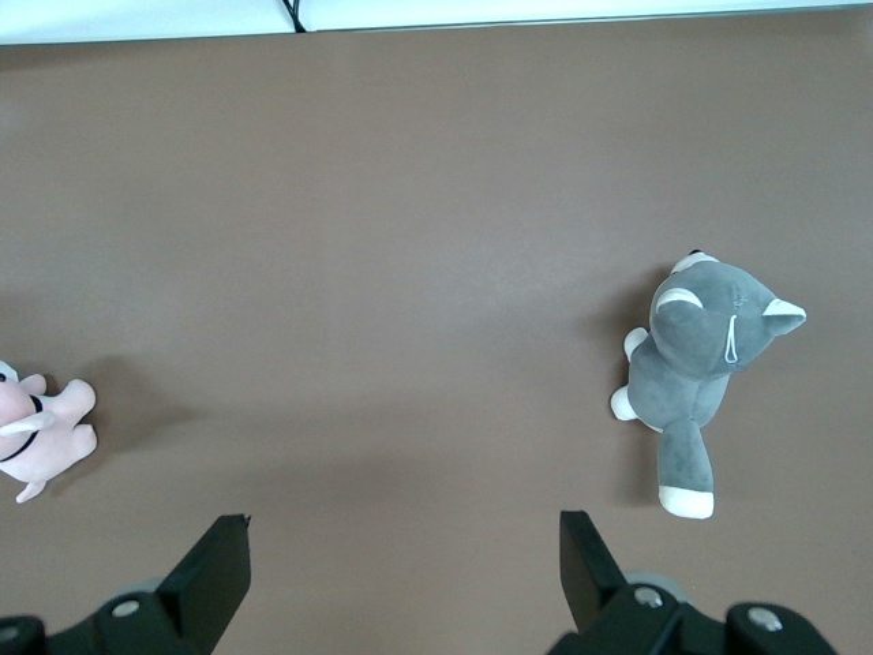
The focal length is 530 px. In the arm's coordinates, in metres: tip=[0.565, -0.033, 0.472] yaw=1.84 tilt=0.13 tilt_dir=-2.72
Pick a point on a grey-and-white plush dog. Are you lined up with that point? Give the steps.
Grey-and-white plush dog: at (714, 319)
Going straight down, the gripper lands at: (435, 384)
Gap right in the picture ≈ 0.263 m
Gap up in the picture ≈ 0.071 m
Picture right, in the arm's axes = (cos(yaw), sin(yaw)) = (cos(1.84), sin(1.84)) = (-0.266, 0.964)
Picture up, in the arm's axes = (-sin(yaw), cos(yaw)) = (-0.964, -0.266)
Move = gap right * picture right + gap up * picture up = 0.263 * (-0.266, 0.964) + 0.071 * (-0.964, -0.266) = (-0.138, 0.235) m
Target = tip + move = (0.565, -0.033) + (-0.138, 0.235) = (0.427, 0.202) m
Length of the move = sqrt((-0.138)^2 + 0.235^2) = 0.273 m
Lined up (within 0.02 m)? 0.273 >= 0.02, so no
